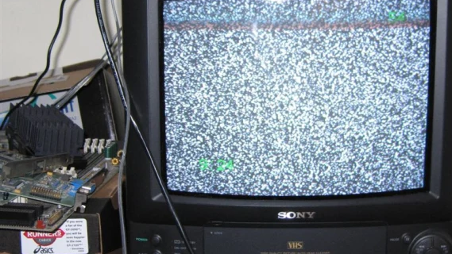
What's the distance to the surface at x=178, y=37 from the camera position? 100.9 centimeters
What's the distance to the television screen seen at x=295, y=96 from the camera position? 101.7 centimeters
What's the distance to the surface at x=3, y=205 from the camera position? 101.6 centimeters
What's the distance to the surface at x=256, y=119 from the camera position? 102.2 centimeters
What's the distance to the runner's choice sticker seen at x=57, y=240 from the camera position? 102.4 centimeters
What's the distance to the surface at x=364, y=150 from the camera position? 103.2 centimeters
